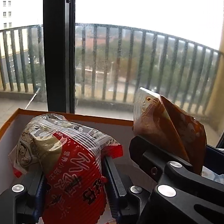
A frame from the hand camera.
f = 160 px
Which is closer: the spot at (x=169, y=22), the spot at (x=46, y=190)? The spot at (x=46, y=190).
Which is closer: the spot at (x=168, y=55), the orange bag at (x=168, y=134)? The orange bag at (x=168, y=134).
Which is closer: the spot at (x=167, y=86), the spot at (x=186, y=128)? The spot at (x=186, y=128).
Which is closer: the spot at (x=201, y=112), the spot at (x=125, y=1)? The spot at (x=125, y=1).
